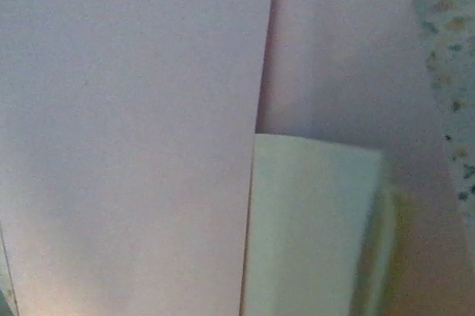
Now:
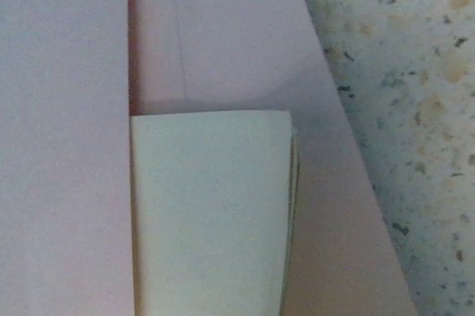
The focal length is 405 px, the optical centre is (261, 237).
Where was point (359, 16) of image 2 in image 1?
out of view
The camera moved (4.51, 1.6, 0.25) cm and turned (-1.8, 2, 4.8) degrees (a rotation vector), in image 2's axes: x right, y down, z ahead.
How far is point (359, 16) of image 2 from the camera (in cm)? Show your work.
Match in image 1: out of view, so can't triangulate
Estimated depth ≈ 7.0 cm
